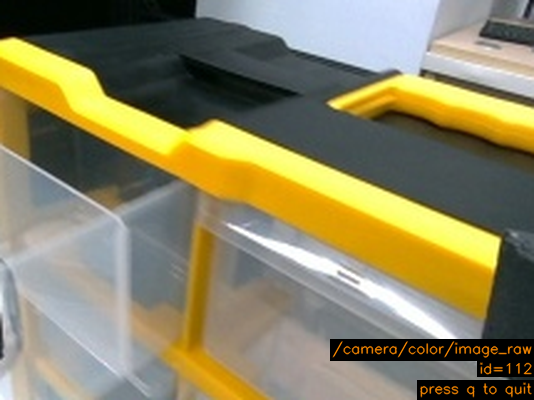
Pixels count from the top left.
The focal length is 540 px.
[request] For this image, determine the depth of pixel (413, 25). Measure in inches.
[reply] I'd estimate 49.4 in.
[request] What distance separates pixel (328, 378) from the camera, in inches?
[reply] Depth: 7.1 in.
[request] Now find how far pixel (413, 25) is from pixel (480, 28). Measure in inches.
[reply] Approximately 10.8 in.
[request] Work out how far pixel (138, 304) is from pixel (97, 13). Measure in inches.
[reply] 55.8 in or so.
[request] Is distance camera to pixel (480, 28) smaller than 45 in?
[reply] No.
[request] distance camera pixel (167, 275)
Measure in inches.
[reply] Roughly 7.5 in.
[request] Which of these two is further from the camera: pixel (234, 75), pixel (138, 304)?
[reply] Pixel (234, 75), it's more distant.
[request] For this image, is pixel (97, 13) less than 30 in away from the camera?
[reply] No.
